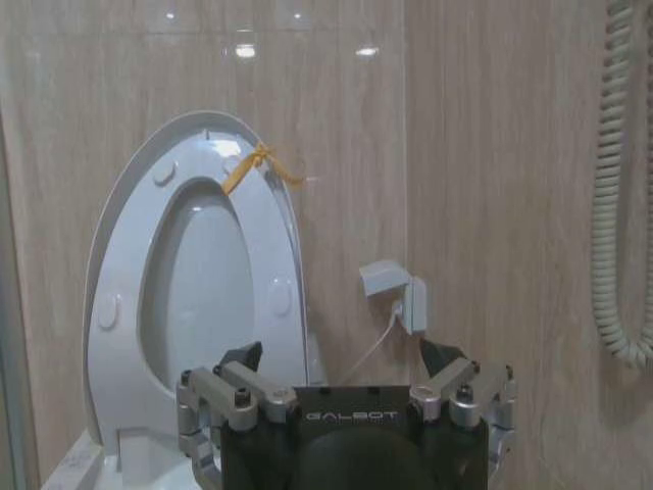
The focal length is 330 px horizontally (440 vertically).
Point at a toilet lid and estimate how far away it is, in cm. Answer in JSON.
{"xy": [194, 276], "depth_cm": 62.5}
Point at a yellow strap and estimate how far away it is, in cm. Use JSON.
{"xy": [261, 153], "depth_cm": 60.3}
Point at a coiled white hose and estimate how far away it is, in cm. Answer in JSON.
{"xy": [636, 352], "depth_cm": 27.2}
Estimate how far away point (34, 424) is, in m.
0.904
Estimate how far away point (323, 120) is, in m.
0.903
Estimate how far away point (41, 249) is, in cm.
89.3
